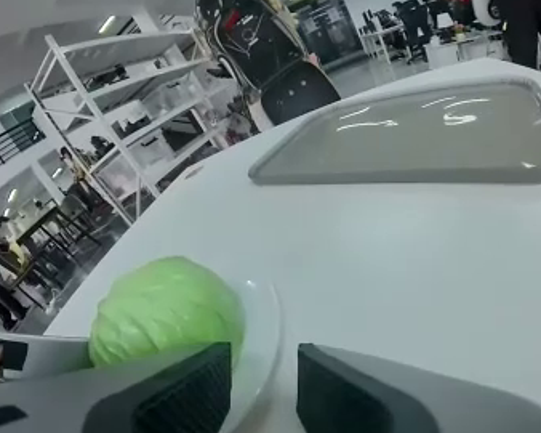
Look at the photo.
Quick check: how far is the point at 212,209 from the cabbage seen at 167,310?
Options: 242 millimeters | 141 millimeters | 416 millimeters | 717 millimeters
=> 242 millimeters
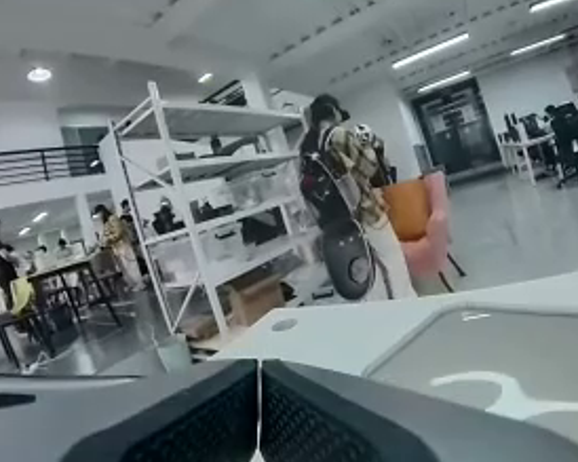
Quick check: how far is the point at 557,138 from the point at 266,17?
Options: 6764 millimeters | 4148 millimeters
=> 4148 millimeters
